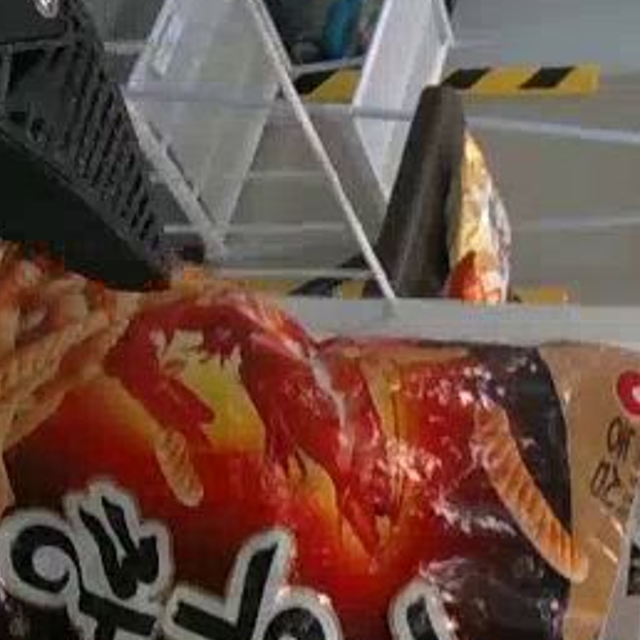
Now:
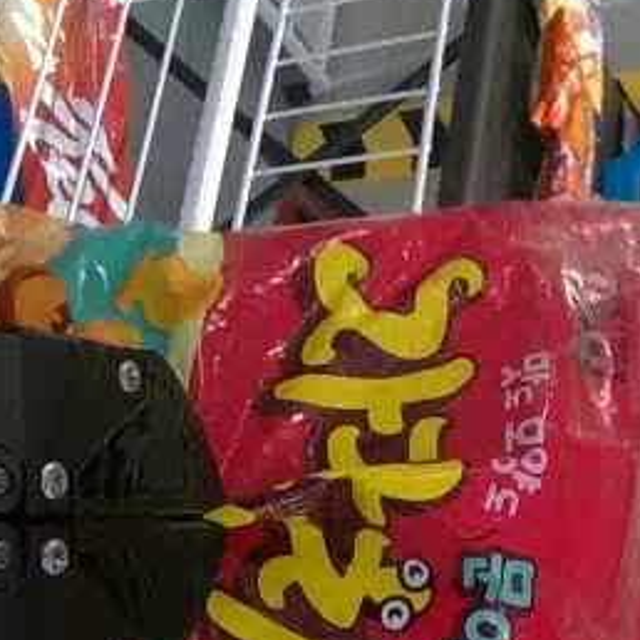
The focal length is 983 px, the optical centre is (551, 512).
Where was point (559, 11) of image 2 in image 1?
[470, 253]
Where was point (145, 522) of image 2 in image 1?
moved
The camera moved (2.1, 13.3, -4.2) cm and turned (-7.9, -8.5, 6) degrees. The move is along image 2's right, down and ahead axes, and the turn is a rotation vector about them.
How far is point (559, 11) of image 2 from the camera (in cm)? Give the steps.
Match in image 1: (470, 253)
Lens distortion: too large to triangulate
Estimated depth: about 121.1 cm
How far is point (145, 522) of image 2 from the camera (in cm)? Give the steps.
Match in image 1: it moved, so can't triangulate
Estimated depth: about 14.4 cm
